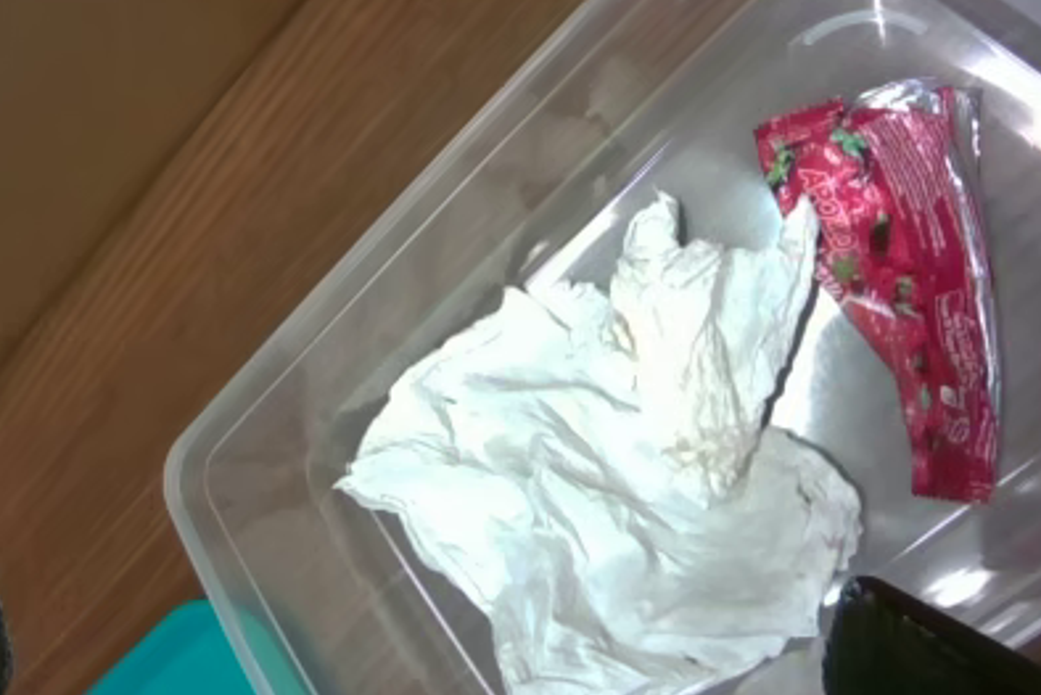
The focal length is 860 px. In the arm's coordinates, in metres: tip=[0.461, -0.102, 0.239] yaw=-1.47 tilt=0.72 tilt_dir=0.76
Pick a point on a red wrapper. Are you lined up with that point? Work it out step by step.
Red wrapper: pixel (875, 154)
Spot straight below the gripper: (723, 482)
Offset right in the picture ≈ 0.050 m
Offset up in the picture ≈ 0.107 m
Picture right, in the arm's axes = (cos(yaw), sin(yaw)) = (cos(-1.47), sin(-1.47)) = (0.101, -0.995)
Picture up, in the arm's axes = (-sin(yaw), cos(yaw)) = (0.995, 0.101)
Move = offset right · picture right + offset up · picture up = 0.050 · (0.101, -0.995) + 0.107 · (0.995, 0.101) = (0.112, -0.039) m
New position = tip + move = (0.461, -0.102) + (0.112, -0.039) = (0.573, -0.141) m
Distance to move = √(0.112² + (-0.039)²) = 0.119 m
Lined up (within 0.02 m)? 0.119 ≥ 0.02, so no
